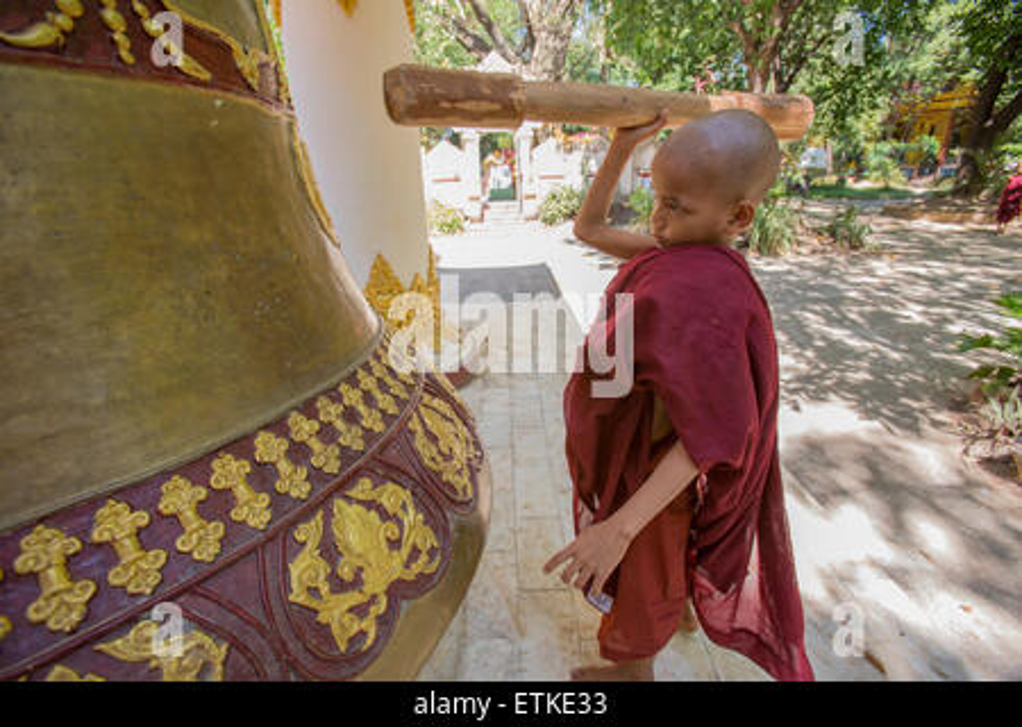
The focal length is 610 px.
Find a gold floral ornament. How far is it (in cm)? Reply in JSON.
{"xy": [362, 560], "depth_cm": 75.4}
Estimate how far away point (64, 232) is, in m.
0.652
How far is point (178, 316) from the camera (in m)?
0.715
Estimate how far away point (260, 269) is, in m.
0.792
